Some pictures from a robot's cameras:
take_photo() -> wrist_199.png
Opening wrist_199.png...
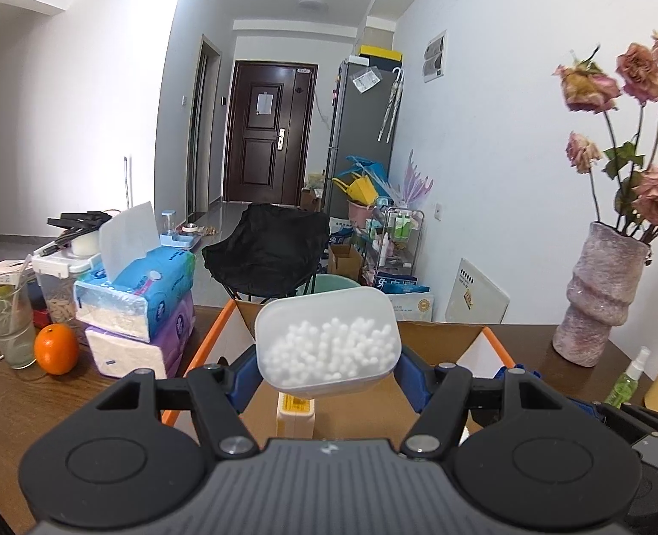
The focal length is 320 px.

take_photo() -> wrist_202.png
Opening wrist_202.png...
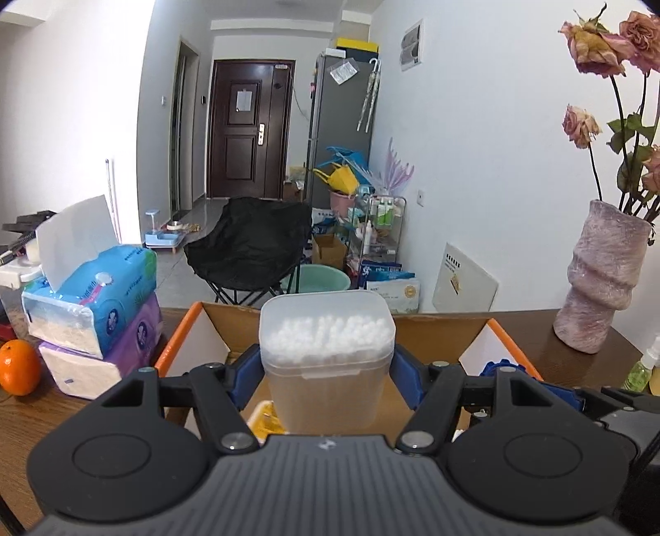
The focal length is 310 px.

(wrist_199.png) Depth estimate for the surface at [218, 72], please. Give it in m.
3.2 m

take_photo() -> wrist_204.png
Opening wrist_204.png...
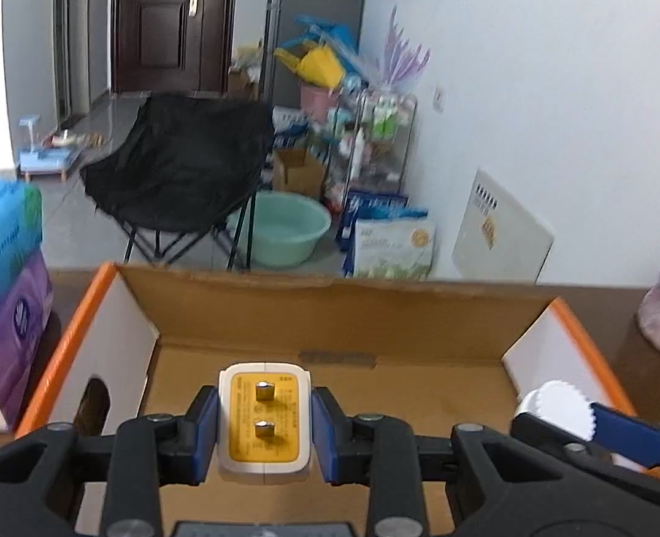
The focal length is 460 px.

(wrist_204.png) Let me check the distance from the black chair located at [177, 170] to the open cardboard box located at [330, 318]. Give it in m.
1.3 m

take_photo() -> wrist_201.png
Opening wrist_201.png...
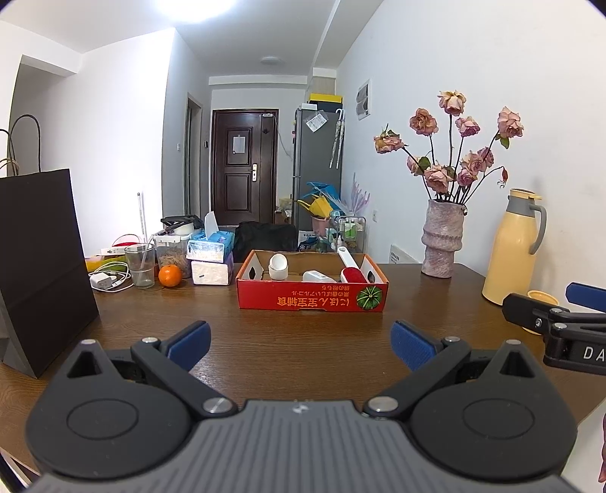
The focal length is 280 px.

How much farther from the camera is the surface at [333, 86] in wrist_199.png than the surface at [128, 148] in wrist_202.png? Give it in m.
2.0 m

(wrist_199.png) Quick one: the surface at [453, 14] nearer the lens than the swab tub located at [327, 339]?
No

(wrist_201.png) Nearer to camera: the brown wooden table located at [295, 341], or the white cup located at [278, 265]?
The brown wooden table

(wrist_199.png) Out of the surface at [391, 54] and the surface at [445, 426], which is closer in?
The surface at [445, 426]

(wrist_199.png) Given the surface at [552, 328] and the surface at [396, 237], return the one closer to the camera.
The surface at [552, 328]

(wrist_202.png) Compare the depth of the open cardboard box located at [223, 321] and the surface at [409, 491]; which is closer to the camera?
The surface at [409, 491]

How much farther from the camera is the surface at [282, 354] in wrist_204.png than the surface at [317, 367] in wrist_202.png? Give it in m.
0.2 m

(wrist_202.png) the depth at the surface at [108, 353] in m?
0.2 m

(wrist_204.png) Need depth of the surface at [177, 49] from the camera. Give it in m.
3.8 m

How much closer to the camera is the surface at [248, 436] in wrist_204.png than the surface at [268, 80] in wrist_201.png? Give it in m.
4.0 m

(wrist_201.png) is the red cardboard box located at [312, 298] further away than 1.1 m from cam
No

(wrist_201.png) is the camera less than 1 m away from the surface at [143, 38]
No

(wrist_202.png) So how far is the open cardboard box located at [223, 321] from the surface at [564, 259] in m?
0.9 m

